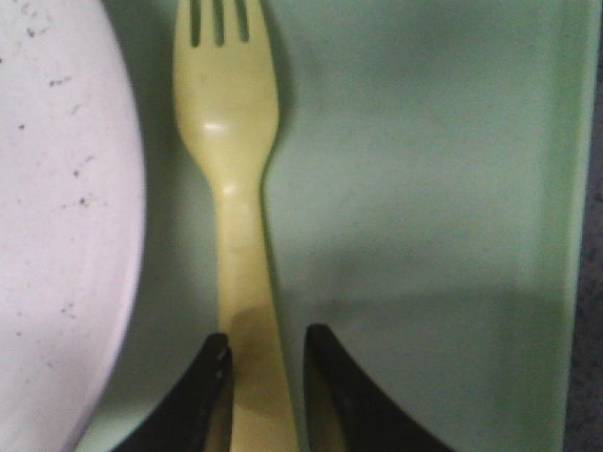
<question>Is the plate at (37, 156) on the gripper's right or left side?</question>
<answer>left</answer>
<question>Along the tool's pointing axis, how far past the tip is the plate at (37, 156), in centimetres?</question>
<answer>3 centimetres</answer>
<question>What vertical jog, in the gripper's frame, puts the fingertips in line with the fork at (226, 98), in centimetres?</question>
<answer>up: 6 centimetres</answer>
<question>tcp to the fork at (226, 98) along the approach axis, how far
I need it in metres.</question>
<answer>0.03 metres</answer>
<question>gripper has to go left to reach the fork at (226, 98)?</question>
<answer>yes</answer>
